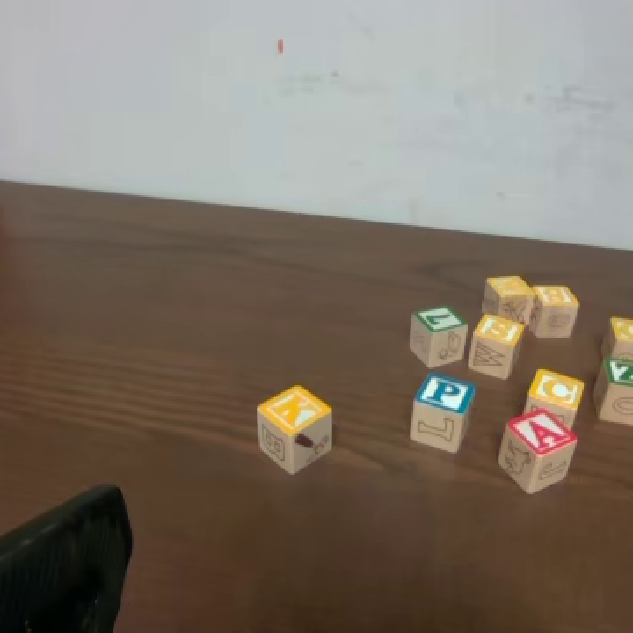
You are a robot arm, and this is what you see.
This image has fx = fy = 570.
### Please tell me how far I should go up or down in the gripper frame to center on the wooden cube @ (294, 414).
10.9 cm down

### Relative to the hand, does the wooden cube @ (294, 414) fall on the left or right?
Left

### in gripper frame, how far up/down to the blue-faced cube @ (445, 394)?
11.3 cm down

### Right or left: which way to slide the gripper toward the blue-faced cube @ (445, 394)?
Right

